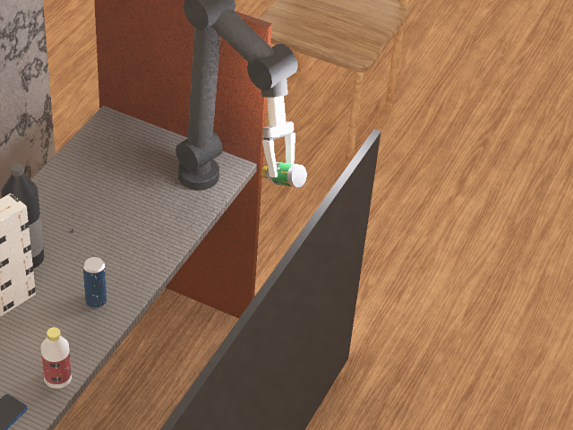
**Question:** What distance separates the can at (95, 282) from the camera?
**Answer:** 3.23 m

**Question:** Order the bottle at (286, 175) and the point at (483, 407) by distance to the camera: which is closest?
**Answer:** The bottle at (286, 175)

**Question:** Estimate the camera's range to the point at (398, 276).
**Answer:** 4.36 m

